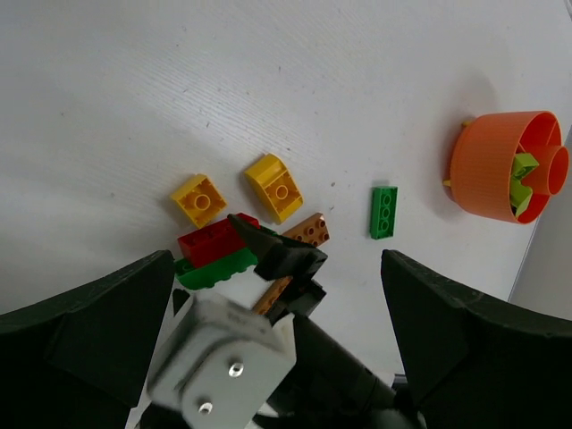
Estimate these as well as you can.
> With only leftward moves allowed in the camera's view, which of the brown lego seen at (310, 231) or the yellow brick seen at (197, 197) should be moved to close the gap between them?
the brown lego
> Would pushing the yellow brick seen at (197, 197) toward the green brick seen at (384, 200) send it rightward in this image?
yes
> Seen from the camera, to align the gripper with the green brick seen at (384, 200), should I move the gripper right or left?
right
